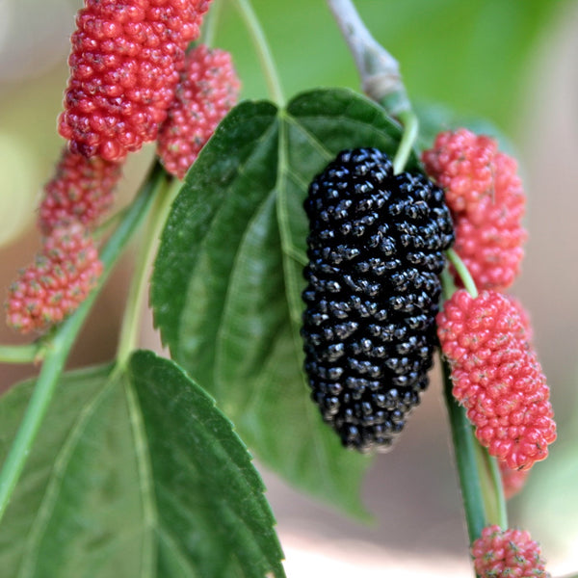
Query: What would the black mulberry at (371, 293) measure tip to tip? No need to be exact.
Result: Approximately 1 inch
